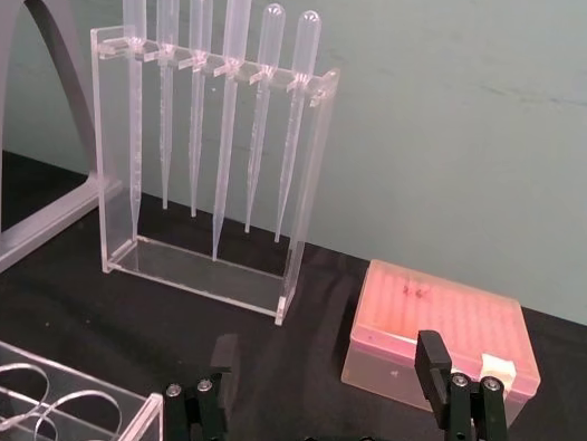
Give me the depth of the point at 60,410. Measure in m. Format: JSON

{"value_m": 0.262}

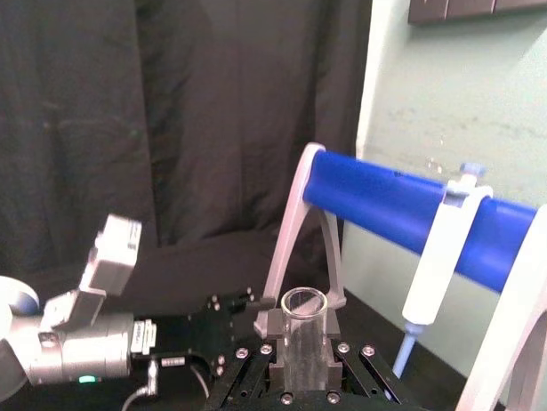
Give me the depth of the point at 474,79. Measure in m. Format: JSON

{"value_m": 0.668}

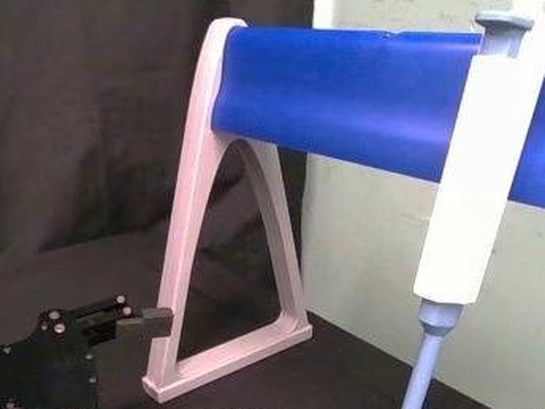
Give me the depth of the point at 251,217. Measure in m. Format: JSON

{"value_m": 0.940}

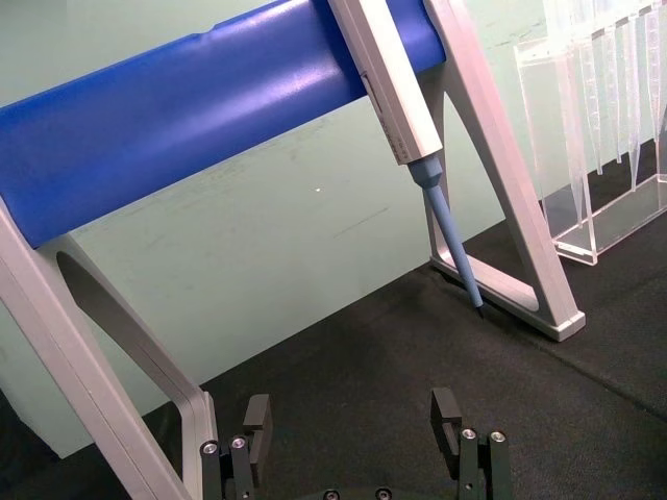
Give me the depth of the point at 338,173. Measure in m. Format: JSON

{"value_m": 0.717}

